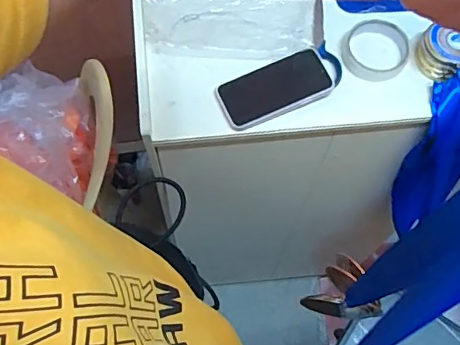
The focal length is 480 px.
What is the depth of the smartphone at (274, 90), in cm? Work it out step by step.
Edge pixels: (223, 111), (325, 68)
Physical span across the view ≈ 14.4 cm
Span in pixels = sqrt((325 - 223)^2 + (111 - 68)^2) = 111 px
Depth = focal length * physical span / span in pixels = 480 * 14.4 / 111 = 62.3 cm
